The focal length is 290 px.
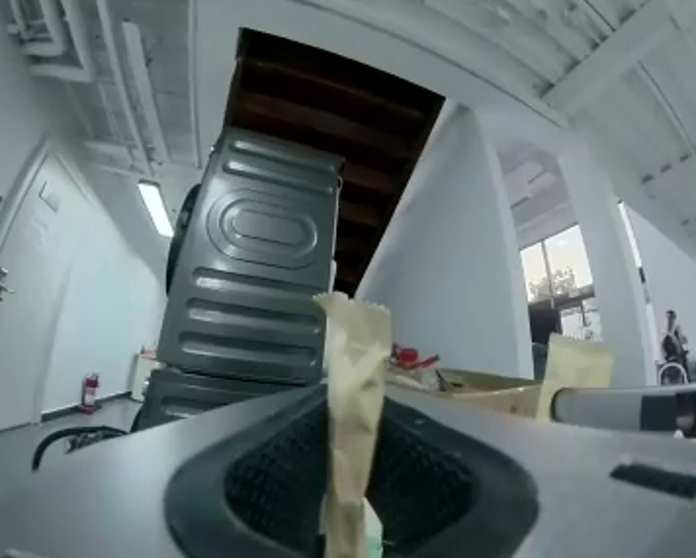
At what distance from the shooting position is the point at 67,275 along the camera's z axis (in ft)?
6.465

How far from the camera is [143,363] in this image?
3.828 m

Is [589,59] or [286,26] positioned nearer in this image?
[286,26]

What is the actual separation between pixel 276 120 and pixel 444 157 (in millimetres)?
1118

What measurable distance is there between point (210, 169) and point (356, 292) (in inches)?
76.81

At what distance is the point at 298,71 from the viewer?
4.601ft

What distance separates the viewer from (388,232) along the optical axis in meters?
2.380

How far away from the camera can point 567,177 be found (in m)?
1.812

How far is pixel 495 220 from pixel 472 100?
804 mm

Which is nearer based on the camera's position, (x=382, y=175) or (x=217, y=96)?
(x=217, y=96)

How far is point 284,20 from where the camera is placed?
1.073 metres

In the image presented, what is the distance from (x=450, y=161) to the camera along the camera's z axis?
1.770 meters

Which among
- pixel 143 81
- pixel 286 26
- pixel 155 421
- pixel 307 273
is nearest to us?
pixel 155 421

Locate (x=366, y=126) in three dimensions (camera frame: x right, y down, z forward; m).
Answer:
(0.126, -1.001, 1.787)

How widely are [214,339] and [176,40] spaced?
177.8cm

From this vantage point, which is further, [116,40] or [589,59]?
[589,59]

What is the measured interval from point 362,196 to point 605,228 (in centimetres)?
167.2

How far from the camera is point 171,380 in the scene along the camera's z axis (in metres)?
0.701

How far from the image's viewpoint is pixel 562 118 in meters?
1.633

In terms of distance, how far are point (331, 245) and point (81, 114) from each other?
7.598 feet

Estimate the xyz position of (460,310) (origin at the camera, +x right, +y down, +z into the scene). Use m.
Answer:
(0.588, 0.170, 1.507)

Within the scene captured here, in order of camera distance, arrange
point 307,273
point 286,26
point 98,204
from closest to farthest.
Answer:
point 307,273 → point 286,26 → point 98,204

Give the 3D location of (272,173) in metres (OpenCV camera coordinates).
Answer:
(-0.262, -0.364, 0.964)
